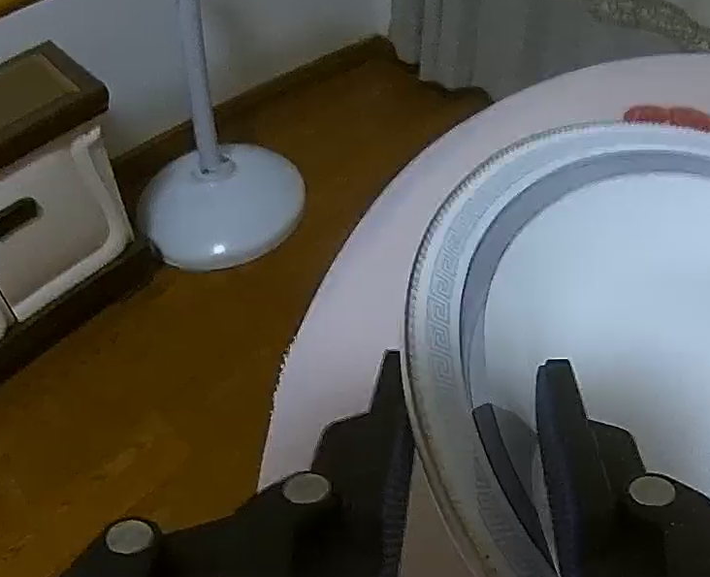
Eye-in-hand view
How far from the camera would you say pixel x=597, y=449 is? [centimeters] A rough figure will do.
~9cm

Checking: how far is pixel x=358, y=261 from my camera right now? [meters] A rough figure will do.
~0.24m

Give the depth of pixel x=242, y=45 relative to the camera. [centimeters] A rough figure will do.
~151cm

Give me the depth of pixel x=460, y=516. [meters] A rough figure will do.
~0.10m

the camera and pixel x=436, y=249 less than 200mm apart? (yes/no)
yes

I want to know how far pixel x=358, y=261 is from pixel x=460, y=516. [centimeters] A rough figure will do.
~16cm

